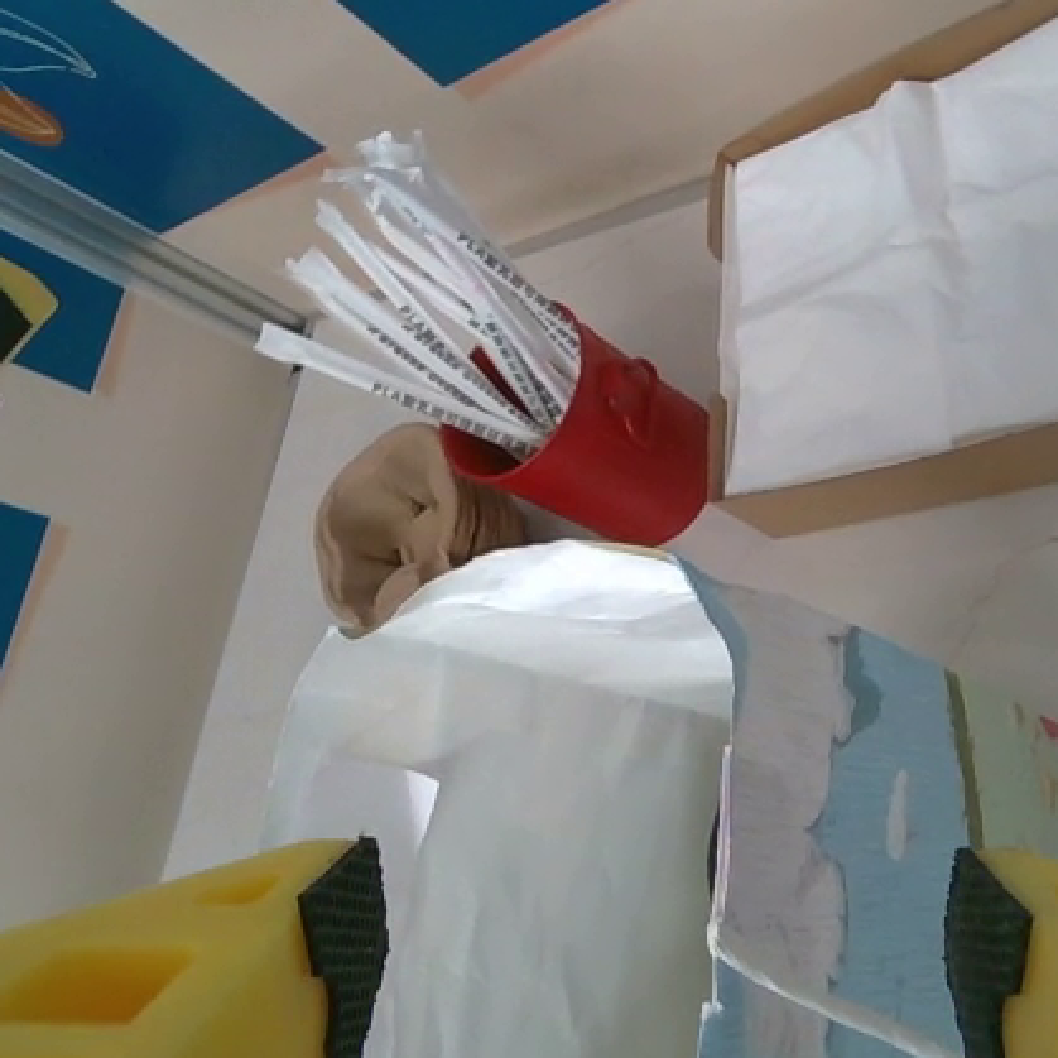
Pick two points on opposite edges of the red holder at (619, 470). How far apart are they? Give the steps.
Actual size ≈ 8.4 cm
Edges: (549, 509), (634, 360)
Apparent size = √((634 - 549)² + (509 - 360)²) = 172 px
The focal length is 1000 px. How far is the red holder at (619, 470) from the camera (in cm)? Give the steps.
Depth = focal length · actual size / apparent size = 1000 · 8.4 / 172 = 48.8 cm
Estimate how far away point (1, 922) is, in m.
0.744
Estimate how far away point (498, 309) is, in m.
0.468
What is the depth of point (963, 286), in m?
0.423
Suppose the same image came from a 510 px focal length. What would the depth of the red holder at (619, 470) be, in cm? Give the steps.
Depth = focal length · actual size / apparent size = 510 · 8.4 / 172 = 24.9 cm
